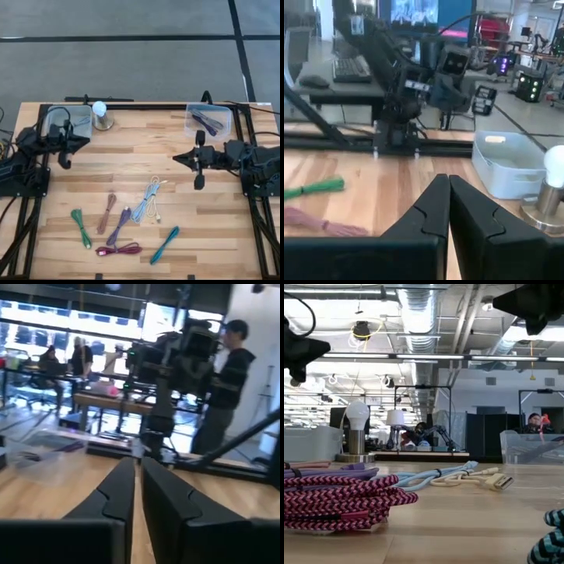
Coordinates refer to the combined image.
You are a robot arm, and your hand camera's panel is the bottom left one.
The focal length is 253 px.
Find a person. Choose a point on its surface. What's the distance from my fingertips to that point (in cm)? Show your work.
Where the fingertips would meet: at (138, 470), depth: about 11.0 cm
Person: at (224, 382), depth: about 45.2 cm
Ahead = object depth - fingertip depth = 45.2 - 11.0 = 34.2 cm
Right of the fingertips: about 18.6 cm
Down from the fingertips: about -9.8 cm
Straight-line distance = sqrt(ahead^2 + right^2 + down^2) = sqrt(34.2^2 + 18.6^2 + (-9.8)^2) = 40.1 cm
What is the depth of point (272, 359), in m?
3.653
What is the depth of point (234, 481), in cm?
73.0
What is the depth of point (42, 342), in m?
3.999
